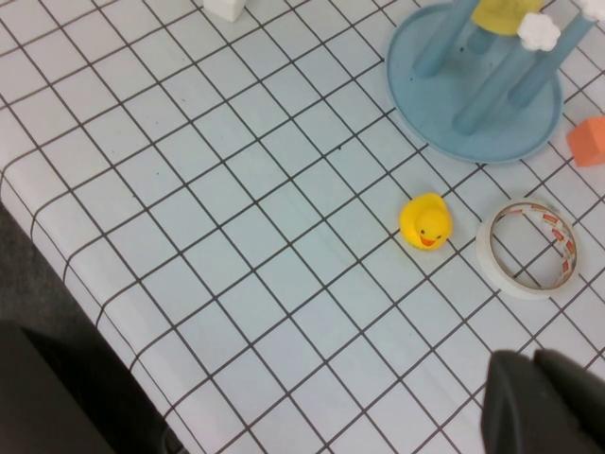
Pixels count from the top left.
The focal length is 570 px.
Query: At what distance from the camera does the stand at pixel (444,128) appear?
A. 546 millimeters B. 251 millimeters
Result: A
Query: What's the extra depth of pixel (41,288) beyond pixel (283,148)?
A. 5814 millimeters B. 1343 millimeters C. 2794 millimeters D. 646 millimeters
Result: D
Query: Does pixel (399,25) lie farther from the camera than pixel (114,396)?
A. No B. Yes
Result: A
